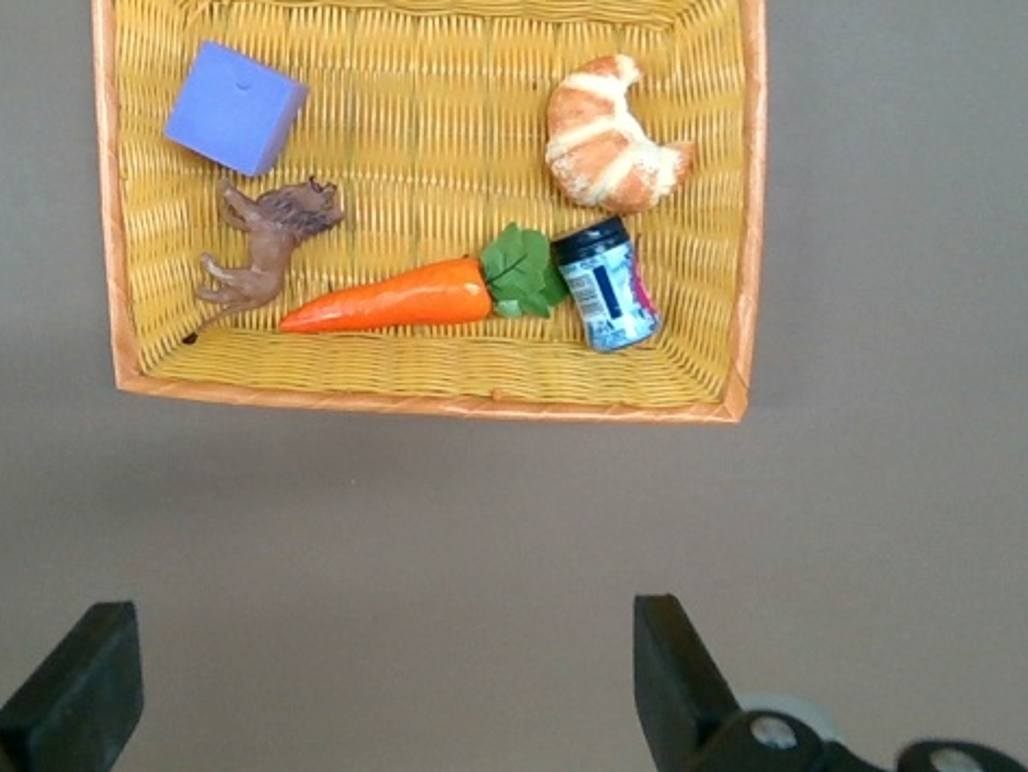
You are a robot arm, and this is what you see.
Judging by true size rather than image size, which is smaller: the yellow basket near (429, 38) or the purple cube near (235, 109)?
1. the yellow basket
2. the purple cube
2.
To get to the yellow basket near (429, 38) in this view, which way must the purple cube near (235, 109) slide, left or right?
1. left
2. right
2.
